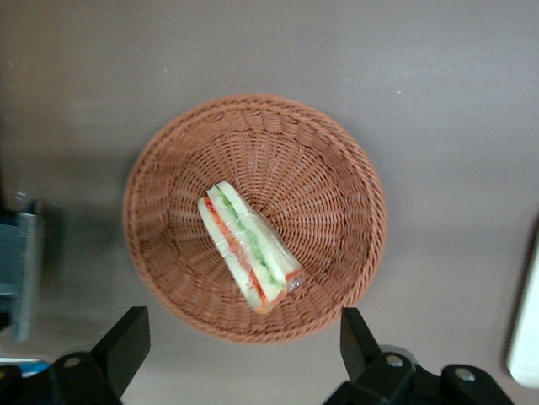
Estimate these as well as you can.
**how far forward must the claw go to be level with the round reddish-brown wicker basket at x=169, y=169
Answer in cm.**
~22.7 cm

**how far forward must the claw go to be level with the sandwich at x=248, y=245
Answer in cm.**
~16.4 cm

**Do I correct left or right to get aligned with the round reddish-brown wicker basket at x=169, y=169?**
left

